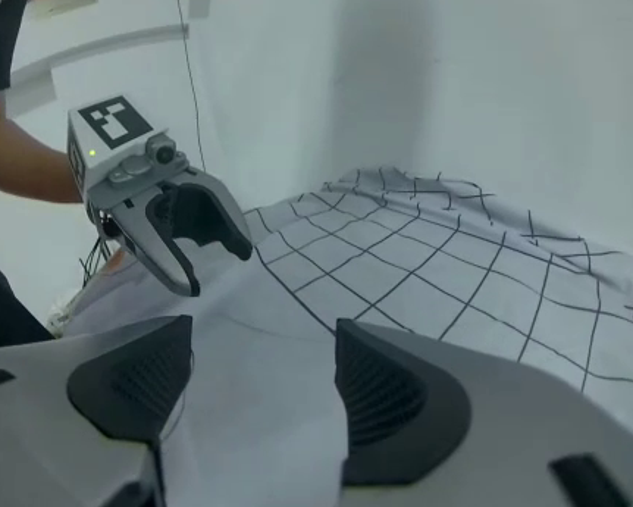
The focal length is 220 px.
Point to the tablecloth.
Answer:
(483, 268)

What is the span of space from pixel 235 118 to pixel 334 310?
0.887 metres

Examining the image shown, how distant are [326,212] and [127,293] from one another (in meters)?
0.351

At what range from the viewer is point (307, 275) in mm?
280

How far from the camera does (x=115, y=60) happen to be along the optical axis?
474mm

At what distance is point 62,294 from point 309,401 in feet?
5.221

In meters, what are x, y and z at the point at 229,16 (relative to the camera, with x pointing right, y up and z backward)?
(-0.265, 0.852, -0.488)

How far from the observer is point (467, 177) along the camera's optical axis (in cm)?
34.3

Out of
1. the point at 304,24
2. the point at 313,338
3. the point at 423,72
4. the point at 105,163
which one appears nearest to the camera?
the point at 105,163

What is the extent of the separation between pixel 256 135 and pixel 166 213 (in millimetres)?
691

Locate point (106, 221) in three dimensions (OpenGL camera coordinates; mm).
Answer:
(-191, 23, -146)

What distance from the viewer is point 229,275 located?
277mm

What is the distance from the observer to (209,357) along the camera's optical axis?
18.3cm

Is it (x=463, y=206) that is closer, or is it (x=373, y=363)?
(x=373, y=363)

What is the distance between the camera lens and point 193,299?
23.7 cm

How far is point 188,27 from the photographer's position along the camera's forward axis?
58.3 centimetres

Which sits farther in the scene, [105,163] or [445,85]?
[445,85]

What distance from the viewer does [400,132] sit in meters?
0.392
